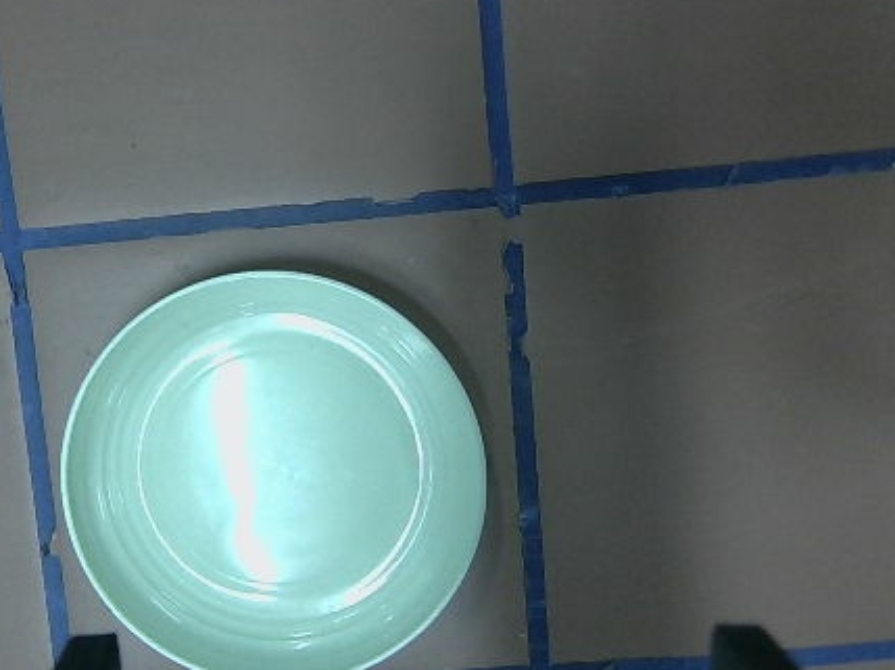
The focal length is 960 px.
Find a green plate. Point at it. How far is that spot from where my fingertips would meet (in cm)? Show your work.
Where the fingertips would meet: pixel (407, 652), depth ≈ 16.0 cm
Green plate: pixel (276, 479), depth ≈ 48.3 cm
Forward = object depth - fingertip depth = 48.3 - 16.0 = 32.3 cm
Right of the fingertips ≈ -4.2 cm
Down from the fingertips ≈ 3.1 cm
Straight-line distance = sqrt(forward^2 + right^2 + down^2) = sqrt(32.3^2 + (-4.2)^2 + 3.1^2) = 32.7 cm
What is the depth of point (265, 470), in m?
0.483
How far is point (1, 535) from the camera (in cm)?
49.7
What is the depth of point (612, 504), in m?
0.480
